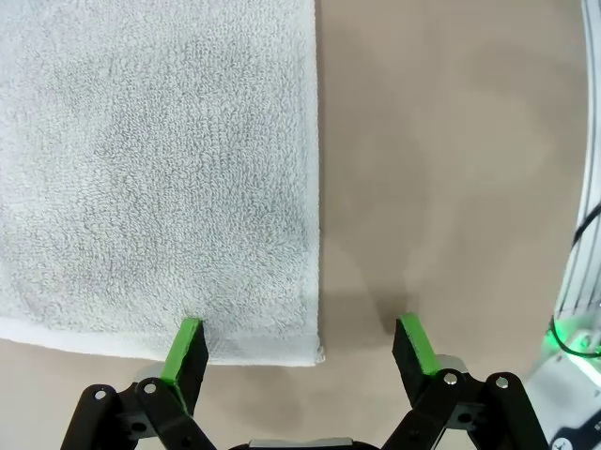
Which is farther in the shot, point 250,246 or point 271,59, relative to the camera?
point 250,246

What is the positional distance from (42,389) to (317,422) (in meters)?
0.187

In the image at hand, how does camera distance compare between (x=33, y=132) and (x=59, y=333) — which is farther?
(x=59, y=333)

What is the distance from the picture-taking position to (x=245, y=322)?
146 mm

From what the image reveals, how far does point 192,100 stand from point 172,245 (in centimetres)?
5.8

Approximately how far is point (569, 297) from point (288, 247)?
1.247 ft

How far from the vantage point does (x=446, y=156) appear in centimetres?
12.3

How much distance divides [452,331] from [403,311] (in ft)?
0.104

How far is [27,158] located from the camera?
0.118 metres

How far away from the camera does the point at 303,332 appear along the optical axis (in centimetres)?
14.8

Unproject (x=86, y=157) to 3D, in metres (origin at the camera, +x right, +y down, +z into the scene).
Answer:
(-0.088, -0.030, 0.119)

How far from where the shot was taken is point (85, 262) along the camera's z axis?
0.135 metres

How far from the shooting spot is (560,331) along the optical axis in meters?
0.319

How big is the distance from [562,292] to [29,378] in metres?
0.512

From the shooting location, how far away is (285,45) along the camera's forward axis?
0.356ft

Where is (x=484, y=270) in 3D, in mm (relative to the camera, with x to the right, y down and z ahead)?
(85, 18, 140)

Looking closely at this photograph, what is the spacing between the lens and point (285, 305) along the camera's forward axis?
0.143 m

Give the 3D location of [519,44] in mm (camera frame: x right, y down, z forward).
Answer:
(93, -79, 106)

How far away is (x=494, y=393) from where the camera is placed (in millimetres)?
82

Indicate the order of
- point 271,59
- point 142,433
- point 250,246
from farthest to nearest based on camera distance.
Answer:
point 250,246
point 271,59
point 142,433

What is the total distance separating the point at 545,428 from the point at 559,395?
0.147 feet

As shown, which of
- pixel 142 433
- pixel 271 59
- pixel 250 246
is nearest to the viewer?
pixel 142 433
